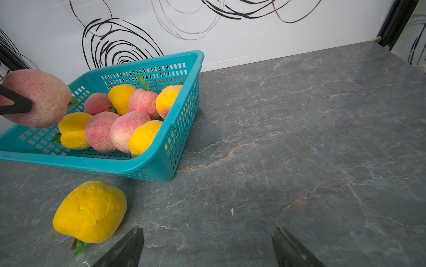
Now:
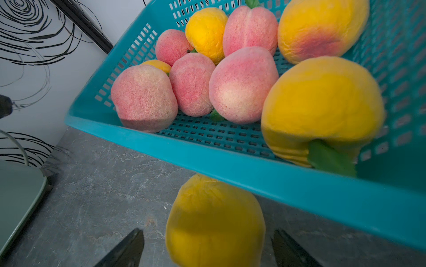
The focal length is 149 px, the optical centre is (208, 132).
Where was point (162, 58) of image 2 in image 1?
[88, 111]
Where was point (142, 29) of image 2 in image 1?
[76, 89]
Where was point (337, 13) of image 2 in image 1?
[172, 101]
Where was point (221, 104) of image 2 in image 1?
[115, 142]
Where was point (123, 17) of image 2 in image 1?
[67, 72]
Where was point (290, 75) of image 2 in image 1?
[138, 128]
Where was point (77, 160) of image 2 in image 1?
out of view
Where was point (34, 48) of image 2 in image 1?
out of view
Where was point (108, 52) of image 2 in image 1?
hidden
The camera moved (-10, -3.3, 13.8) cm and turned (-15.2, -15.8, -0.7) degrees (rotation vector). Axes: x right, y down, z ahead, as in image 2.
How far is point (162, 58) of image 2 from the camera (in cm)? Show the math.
Same point in image 1: (88, 111)
Lens distortion: small, but non-square pixels can throw off triangulation
Depth by eye ≈ 25.4 cm
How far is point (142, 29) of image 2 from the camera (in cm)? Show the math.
Same point in image 1: (76, 89)
Lens distortion: small, but non-square pixels can throw off triangulation
Depth by eye ≈ 27.4 cm
